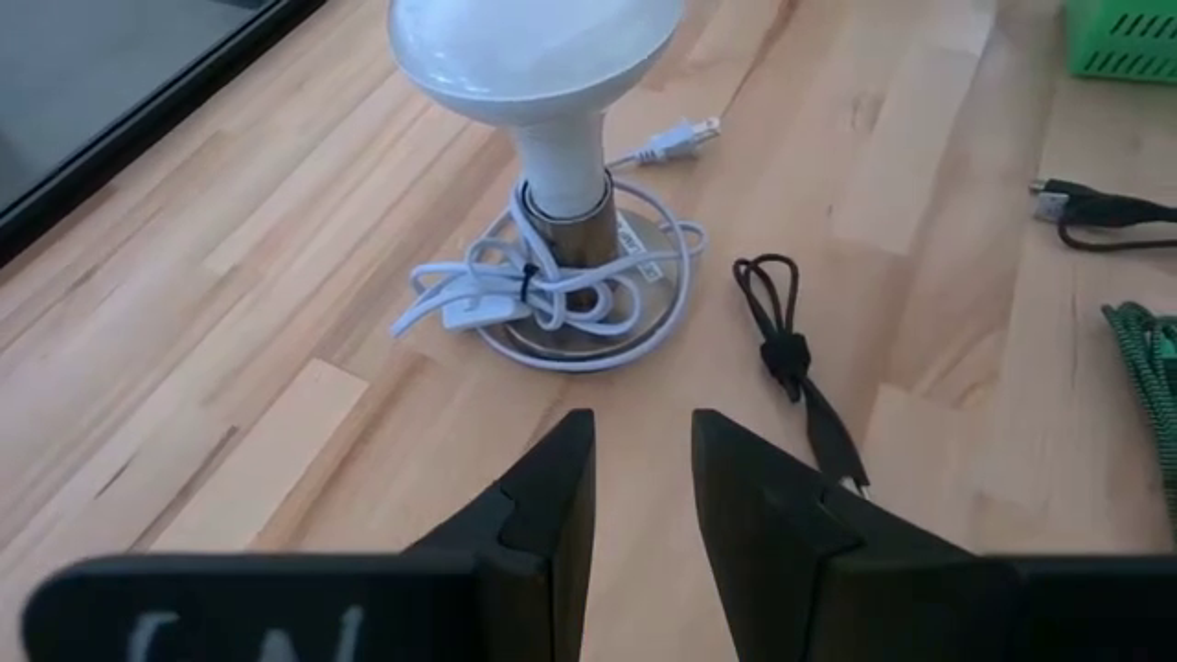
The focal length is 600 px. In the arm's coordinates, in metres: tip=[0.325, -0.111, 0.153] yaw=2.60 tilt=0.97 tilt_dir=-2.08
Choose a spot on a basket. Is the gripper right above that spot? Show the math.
Basket: at (1122, 30)
Going straight down, the gripper lands at: (639, 616)
Offset right in the image ~ 0.294 m
Offset up in the image ~ 0.302 m
Image right, in the arm's axes = (cos(yaw), sin(yaw)) = (cos(2.60), sin(2.60)) = (-0.857, 0.516)
Image up, in the arm's axes = (-sin(yaw), cos(yaw)) = (-0.516, -0.857)
Move = offset right * image right + offset up * image up = 0.294 * (-0.857, 0.516) + 0.302 * (-0.516, -0.857) = (-0.408, -0.107) m
Goal = tip + move = (0.325, -0.111) + (-0.408, -0.107) = (-0.083, -0.218) m
Distance to move = sqrt((-0.408)**2 + (-0.107)**2) = 0.422 m
Lined up (within 0.02 m)? 0.422 >= 0.02, so no
